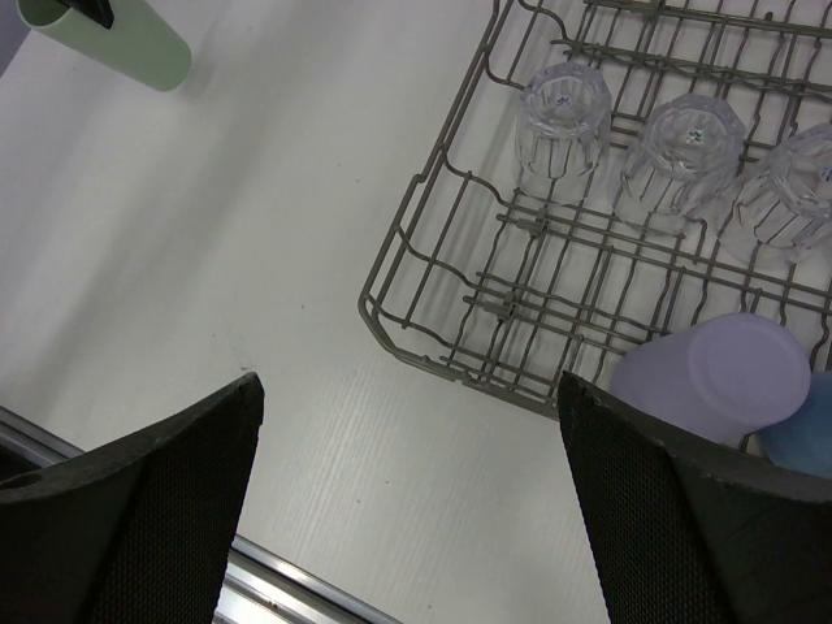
Taking the gripper as zero, is the lavender cup seen at (714, 371)'s sideways error toward the camera's left or right?

right

Scanning the camera image from right to left, does the lavender cup seen at (714, 371) show up later than the gripper?

no

